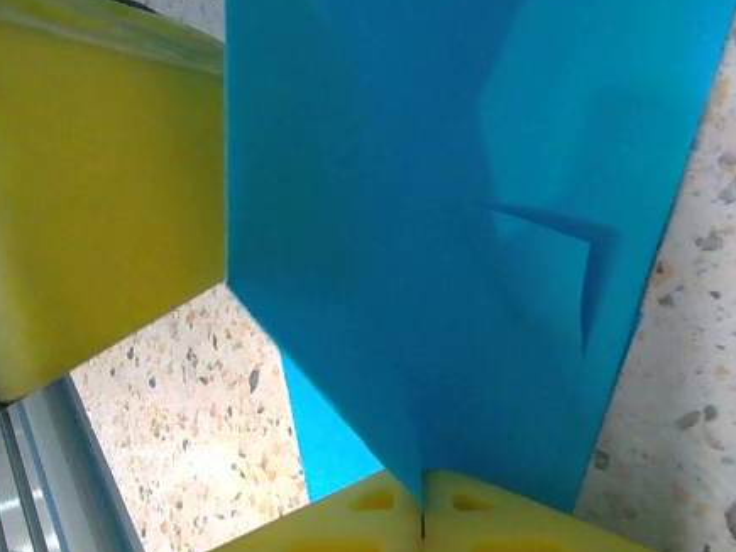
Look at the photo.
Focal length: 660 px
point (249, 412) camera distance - 5.6in
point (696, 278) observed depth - 3.0in
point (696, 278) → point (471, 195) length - 1.2in
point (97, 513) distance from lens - 8.2in
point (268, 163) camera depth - 2.9in
